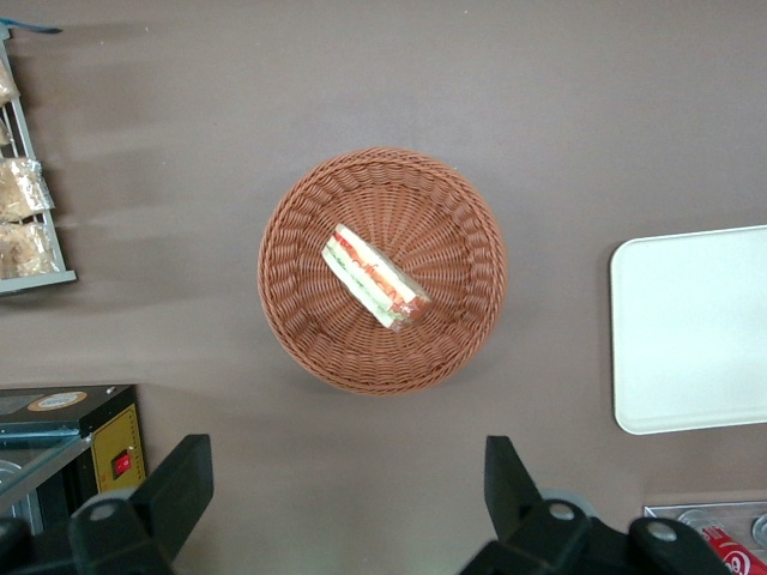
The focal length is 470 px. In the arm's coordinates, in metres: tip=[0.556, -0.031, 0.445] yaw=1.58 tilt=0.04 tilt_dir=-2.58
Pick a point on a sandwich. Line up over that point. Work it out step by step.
Sandwich: at (375, 279)
Spot straight below the gripper: (380, 303)
Gap right in the picture ≈ -0.005 m
Gap up in the picture ≈ 0.023 m
Picture right, in the arm's axes = (cos(yaw), sin(yaw)) = (cos(1.58), sin(1.58)) = (-0.009, 1.000)
Picture up, in the arm's axes = (-sin(yaw), cos(yaw)) = (-1.000, -0.009)
Move = gap right × picture right + gap up × picture up = -0.005 × (-0.009, 1.000) + 0.023 × (-1.000, -0.009) = (-0.023, -0.005) m
Target = tip + move = (0.556, -0.031) + (-0.023, -0.005) = (0.533, -0.036) m
Length of the move = √((-0.023)² + (-0.005)²) = 0.024 m
Lined up before the move (within 0.02 m)? 0.024 ≥ 0.02, so no
